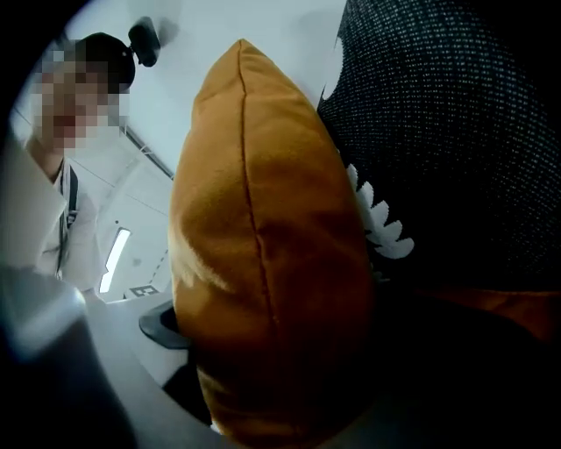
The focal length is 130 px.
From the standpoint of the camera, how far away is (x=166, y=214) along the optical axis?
227.1 cm

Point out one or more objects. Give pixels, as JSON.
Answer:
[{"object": "strip light", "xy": [113, 251]}]
